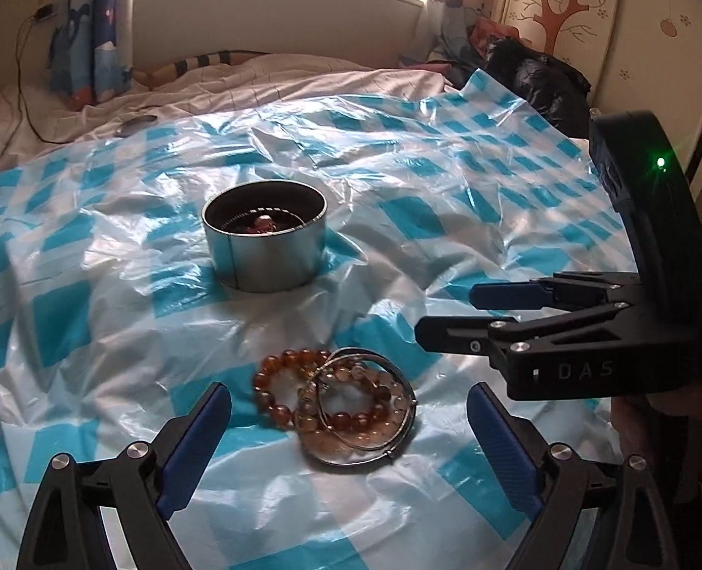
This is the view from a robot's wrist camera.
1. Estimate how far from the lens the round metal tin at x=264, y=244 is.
About 20.3cm from the camera.
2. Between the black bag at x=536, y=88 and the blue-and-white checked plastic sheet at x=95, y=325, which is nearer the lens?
The blue-and-white checked plastic sheet is nearer the lens.
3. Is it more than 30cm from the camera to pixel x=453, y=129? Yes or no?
yes
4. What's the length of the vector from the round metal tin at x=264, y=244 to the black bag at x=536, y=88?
Around 93.8cm.
